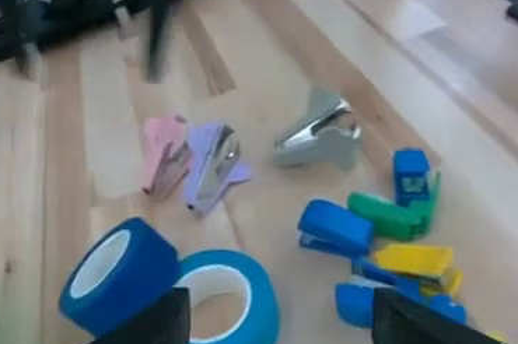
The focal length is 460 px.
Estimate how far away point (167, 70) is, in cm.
41.1
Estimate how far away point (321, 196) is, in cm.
27.5
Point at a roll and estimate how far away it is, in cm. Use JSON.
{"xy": [125, 273], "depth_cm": 20.7}
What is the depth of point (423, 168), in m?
0.24
